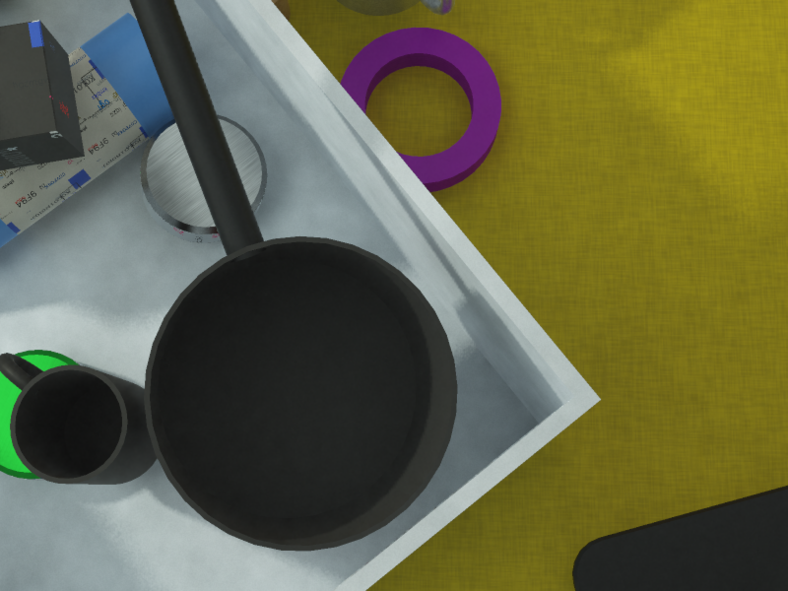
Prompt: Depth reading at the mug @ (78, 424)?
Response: 78.1 centimeters

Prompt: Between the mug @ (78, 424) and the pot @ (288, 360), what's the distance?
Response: 15.1 centimeters

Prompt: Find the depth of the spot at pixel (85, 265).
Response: 84.2 centimeters

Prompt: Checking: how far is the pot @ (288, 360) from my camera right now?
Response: 74.2 centimeters

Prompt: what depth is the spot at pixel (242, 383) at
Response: 73.7 centimeters

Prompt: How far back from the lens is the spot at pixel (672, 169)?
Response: 85.8 centimeters

